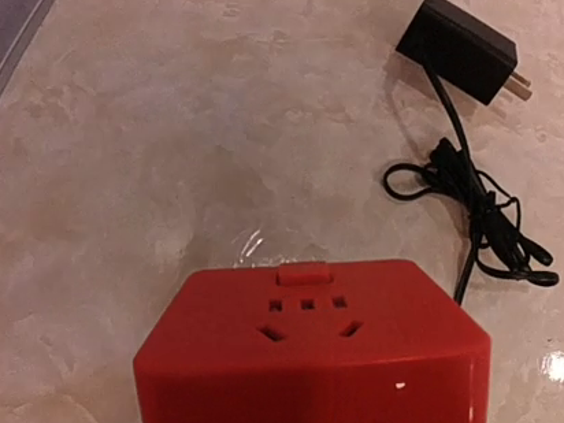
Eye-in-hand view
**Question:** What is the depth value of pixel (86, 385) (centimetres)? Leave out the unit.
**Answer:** 17.5

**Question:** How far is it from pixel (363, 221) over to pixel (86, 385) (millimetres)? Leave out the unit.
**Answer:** 133

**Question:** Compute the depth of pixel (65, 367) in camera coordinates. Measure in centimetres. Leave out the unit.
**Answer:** 17.6

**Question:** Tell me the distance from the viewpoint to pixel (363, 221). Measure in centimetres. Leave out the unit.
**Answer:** 20.0

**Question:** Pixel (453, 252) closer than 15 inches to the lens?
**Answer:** yes

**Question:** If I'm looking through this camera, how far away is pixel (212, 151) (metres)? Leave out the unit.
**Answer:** 0.202

